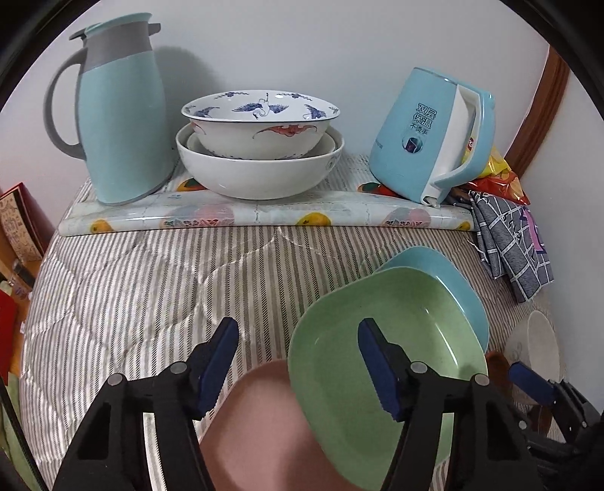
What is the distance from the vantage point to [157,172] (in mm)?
243

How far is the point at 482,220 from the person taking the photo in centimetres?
27.0

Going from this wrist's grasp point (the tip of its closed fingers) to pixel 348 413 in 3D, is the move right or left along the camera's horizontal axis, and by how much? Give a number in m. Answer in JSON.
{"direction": "right", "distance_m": 0.033}

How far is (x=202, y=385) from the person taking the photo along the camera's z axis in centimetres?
6.6

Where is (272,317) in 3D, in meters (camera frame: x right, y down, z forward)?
(-0.021, 0.046, 0.191)

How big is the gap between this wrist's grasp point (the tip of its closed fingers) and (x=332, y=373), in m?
0.043

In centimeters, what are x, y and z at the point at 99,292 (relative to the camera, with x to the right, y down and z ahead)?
(-19.9, 3.0, 16.8)

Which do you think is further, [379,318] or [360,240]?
[360,240]

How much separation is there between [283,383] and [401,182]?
299 mm

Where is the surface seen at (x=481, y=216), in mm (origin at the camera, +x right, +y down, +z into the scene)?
(281, -71, 270)

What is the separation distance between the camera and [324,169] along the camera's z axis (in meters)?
0.216

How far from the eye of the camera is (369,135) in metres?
0.364

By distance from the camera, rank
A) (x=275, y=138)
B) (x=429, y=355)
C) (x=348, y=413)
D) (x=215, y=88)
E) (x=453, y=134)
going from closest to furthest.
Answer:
(x=348, y=413) → (x=429, y=355) → (x=275, y=138) → (x=453, y=134) → (x=215, y=88)

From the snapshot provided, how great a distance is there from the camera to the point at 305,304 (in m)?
0.203

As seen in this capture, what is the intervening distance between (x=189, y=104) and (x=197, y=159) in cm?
10.3

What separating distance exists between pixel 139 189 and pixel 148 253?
0.320 feet

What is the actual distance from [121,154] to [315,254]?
25.1cm

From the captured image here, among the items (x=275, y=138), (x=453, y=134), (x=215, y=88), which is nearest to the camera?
(x=275, y=138)

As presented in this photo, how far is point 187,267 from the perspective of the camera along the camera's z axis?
20.3 centimetres

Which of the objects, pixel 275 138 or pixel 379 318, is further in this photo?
pixel 275 138

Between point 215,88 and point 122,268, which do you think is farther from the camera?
point 215,88

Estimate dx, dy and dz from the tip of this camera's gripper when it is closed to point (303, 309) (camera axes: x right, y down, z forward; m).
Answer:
(0.005, 0.006, 0.070)

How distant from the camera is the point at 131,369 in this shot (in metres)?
0.140

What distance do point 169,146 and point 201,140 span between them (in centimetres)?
8.8

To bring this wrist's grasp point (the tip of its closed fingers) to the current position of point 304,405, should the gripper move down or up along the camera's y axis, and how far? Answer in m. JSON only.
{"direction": "down", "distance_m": 0.041}

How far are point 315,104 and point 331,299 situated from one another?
0.264m

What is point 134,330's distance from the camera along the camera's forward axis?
6.28 inches
